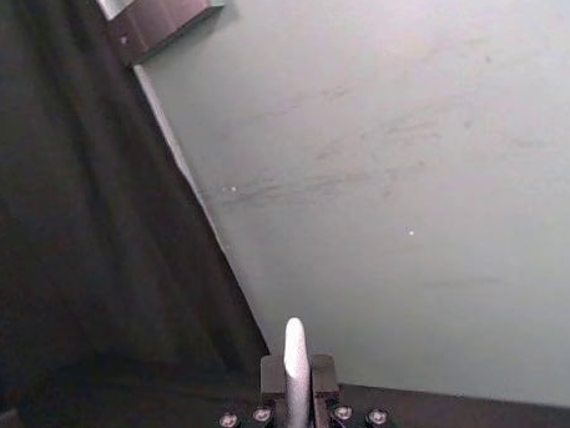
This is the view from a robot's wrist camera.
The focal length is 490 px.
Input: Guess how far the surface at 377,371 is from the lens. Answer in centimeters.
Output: 93.7 cm.
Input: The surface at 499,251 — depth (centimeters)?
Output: 69.3 cm.
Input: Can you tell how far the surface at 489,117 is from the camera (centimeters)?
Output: 61.5 cm.
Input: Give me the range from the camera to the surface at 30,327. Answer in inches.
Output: 33.4 in.
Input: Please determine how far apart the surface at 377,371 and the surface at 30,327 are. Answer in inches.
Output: 24.8 in.
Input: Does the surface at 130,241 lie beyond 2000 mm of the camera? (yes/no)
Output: No.
